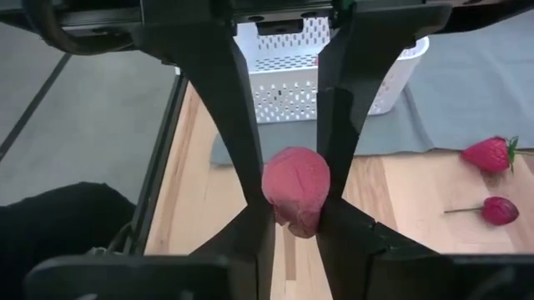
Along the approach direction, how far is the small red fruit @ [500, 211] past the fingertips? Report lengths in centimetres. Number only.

9.3

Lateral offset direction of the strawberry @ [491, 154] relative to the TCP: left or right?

right

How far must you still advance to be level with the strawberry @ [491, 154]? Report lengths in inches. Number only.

5.1

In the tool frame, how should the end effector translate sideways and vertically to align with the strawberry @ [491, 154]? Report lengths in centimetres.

right 19.0; down 3.1

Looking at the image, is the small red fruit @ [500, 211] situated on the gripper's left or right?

right

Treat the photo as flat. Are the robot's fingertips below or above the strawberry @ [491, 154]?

below

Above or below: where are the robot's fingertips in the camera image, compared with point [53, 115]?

below

